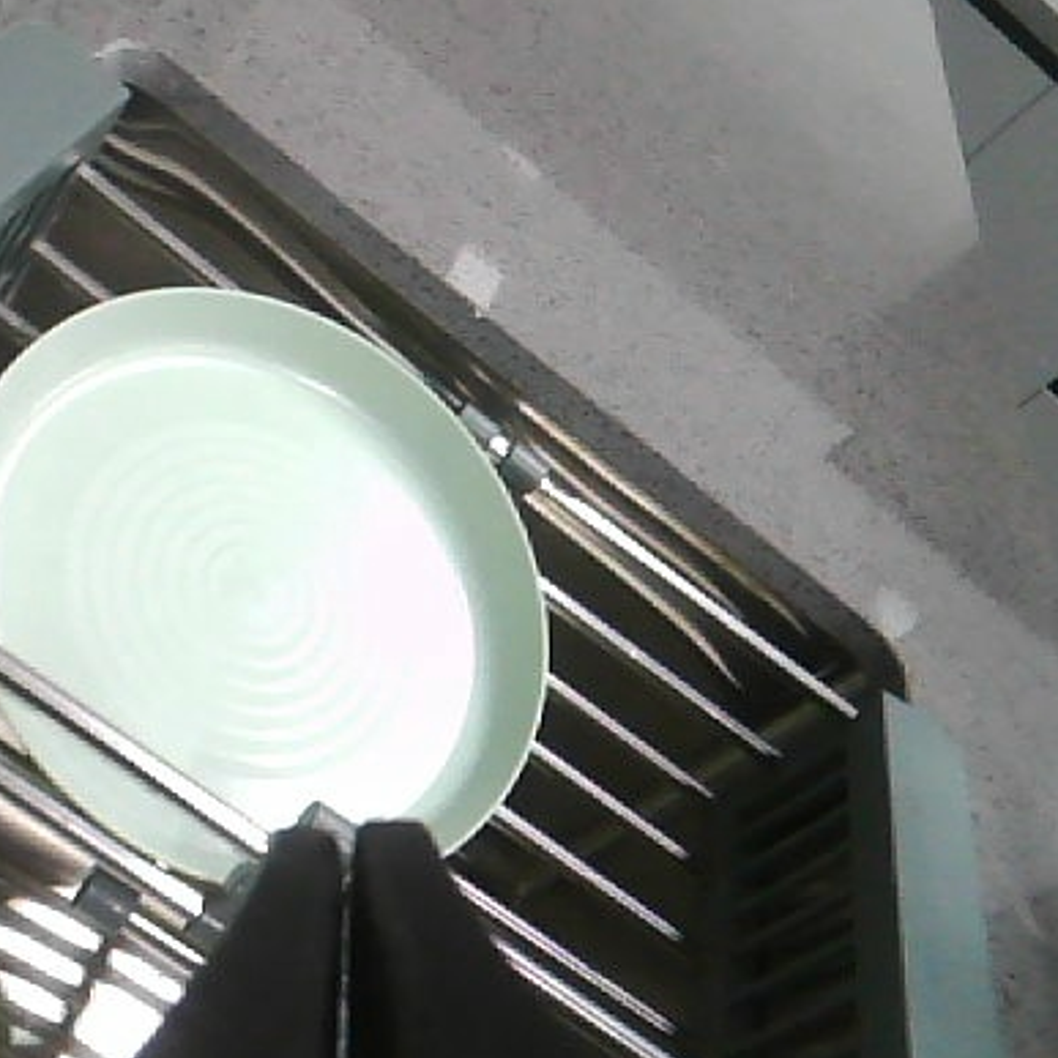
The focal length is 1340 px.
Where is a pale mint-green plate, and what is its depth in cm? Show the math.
Position in the image: (247, 583)
Edges: (6, 372), (532, 731)
Span in the image = √((532 - 6)² + (731 - 372)²) = 637 px
Actual span ≈ 18.4 cm
Depth = focal length · actual span / span in the image = 1340 · 18.4 / 637 = 38.7 cm
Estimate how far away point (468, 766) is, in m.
0.40
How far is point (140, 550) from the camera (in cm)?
38.6
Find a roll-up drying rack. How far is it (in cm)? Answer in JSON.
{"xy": [709, 802], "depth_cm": 49.8}
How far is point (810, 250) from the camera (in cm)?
70.3
